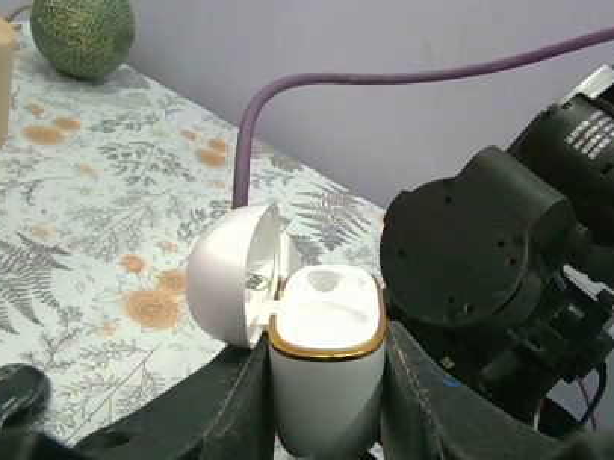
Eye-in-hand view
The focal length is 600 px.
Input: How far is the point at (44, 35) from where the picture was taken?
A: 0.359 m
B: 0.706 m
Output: B
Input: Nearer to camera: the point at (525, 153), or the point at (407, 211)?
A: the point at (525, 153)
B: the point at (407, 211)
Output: B
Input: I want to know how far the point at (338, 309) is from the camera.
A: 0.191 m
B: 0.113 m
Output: B
